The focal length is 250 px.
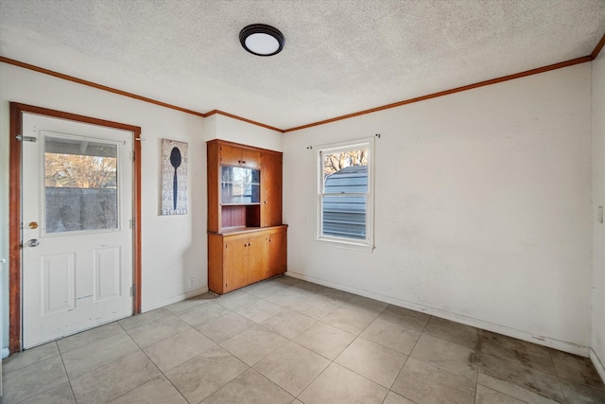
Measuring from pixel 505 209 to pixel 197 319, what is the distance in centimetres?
355

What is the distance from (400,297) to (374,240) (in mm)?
780

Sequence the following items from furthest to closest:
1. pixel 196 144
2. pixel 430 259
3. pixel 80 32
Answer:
pixel 196 144, pixel 430 259, pixel 80 32

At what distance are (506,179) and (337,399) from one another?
2573mm

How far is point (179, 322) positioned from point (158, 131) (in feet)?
7.65

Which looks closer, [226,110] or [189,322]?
[189,322]

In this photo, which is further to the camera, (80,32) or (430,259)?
(430,259)

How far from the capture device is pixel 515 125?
251cm

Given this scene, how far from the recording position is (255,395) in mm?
1800

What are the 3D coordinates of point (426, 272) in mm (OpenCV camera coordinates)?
(1508, 848, 3041)

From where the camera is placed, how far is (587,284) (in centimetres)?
222

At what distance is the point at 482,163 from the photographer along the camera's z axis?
2.68 meters

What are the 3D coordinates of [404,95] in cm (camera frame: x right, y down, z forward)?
(121, -128, 300)

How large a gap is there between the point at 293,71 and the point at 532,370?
3309 mm

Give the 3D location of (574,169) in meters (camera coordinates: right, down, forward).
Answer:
(2.45, -0.29, 2.26)

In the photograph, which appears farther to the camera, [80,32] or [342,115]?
[342,115]

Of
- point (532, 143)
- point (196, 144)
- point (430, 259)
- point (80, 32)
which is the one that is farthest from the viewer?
point (196, 144)

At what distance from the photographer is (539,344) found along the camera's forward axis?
2.39 meters

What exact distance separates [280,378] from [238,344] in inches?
24.6

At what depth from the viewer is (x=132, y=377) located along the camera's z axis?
196cm

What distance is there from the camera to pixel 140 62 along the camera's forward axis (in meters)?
2.28

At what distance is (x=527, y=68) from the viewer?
239 cm

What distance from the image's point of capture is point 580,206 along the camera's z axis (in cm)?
224
